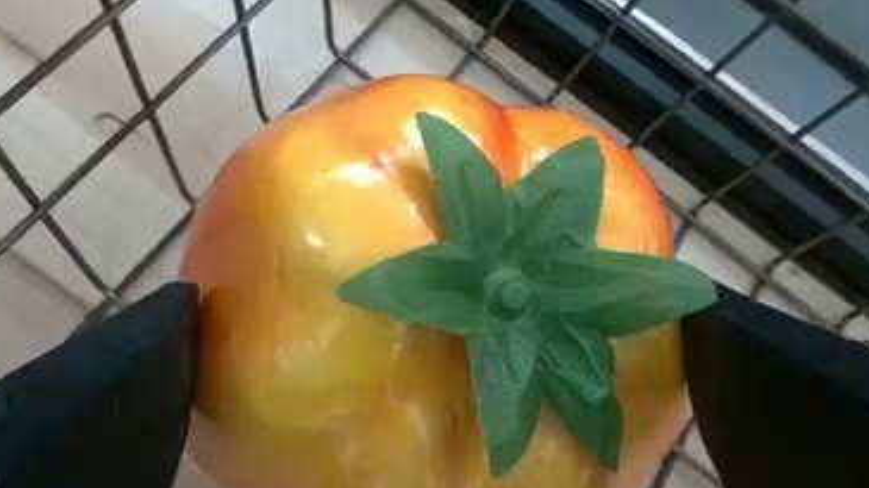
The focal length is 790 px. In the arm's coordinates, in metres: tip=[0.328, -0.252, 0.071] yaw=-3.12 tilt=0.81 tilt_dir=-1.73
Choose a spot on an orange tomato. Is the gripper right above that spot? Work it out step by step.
Orange tomato: pixel (424, 339)
Going straight down, the gripper lands at: (462, 327)
Offset right in the image ≈ -0.007 m
Offset up in the image ≈ -0.005 m
Image right, in the arm's axes = (cos(yaw), sin(yaw)) = (cos(-3.12), sin(-3.12)) = (-1.000, -0.022)
Image up, in the arm's axes = (-sin(yaw), cos(yaw)) = (0.022, -1.000)
Move = offset right * image right + offset up * image up = -0.007 * (-1.000, -0.022) + (-0.005) * (0.022, -1.000) = (0.007, 0.005) m
Goal = tip + move = (0.328, -0.252) + (0.007, 0.005) = (0.335, -0.247) m
Length of the move = sqrt(0.007^2 + 0.005^2) = 0.009 m
Lined up (within 0.02 m)? 0.009 < 0.02, so yes
